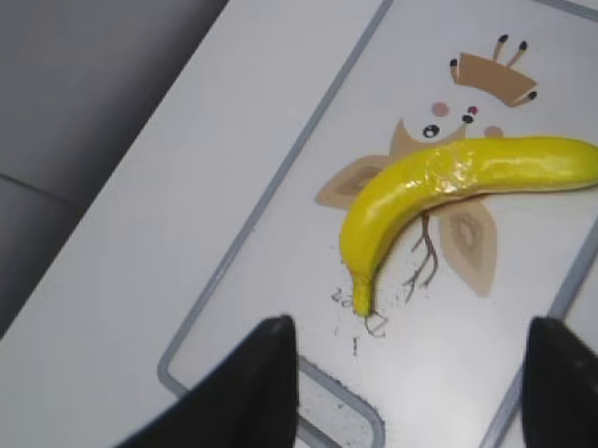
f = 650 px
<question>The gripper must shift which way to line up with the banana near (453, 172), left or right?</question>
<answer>Right, I think.</answer>
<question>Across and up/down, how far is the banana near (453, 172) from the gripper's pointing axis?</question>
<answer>Go 3.1 cm right and 5.4 cm down.</answer>
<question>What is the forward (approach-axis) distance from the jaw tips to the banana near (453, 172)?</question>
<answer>I'd say 27.5 cm.</answer>
